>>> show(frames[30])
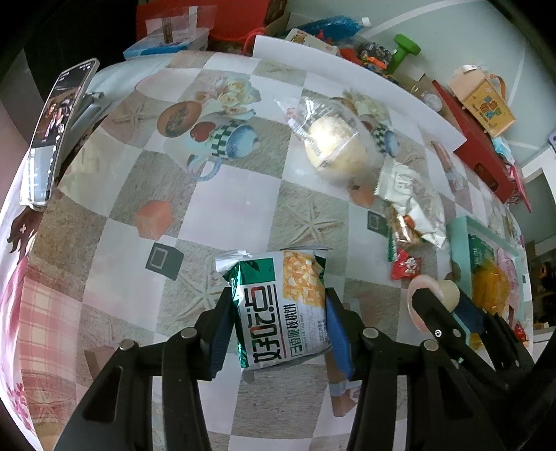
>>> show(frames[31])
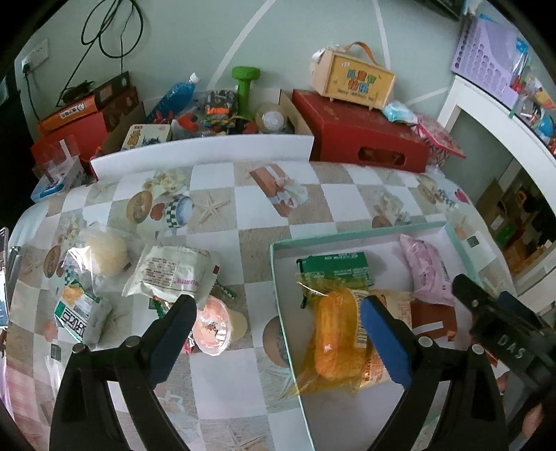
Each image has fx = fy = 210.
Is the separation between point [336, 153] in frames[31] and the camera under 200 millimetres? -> no
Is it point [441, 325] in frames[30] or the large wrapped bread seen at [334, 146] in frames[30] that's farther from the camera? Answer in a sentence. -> Comparing the large wrapped bread seen at [334, 146] in frames[30] and point [441, 325] in frames[30], the more distant object is the large wrapped bread seen at [334, 146] in frames[30].
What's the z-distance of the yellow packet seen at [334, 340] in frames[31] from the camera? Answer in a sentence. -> The scene depth at the yellow packet seen at [334, 340] in frames[31] is 143 millimetres.
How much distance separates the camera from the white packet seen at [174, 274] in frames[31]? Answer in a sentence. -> In camera coordinates, the white packet seen at [174, 274] in frames[31] has a depth of 165 millimetres.
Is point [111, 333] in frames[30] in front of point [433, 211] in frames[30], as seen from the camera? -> yes
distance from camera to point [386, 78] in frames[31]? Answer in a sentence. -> The distance from the camera to point [386, 78] in frames[31] is 397 millimetres.
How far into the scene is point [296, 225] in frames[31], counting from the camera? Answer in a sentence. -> The camera sees point [296, 225] in frames[31] at a depth of 261 millimetres.
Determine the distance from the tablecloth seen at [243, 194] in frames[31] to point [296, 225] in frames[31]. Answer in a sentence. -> The vector from the tablecloth seen at [243, 194] in frames[31] to point [296, 225] in frames[31] has a length of 79 millimetres.
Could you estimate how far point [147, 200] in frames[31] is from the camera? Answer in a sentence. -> The image puts point [147, 200] in frames[31] at a depth of 248 millimetres.
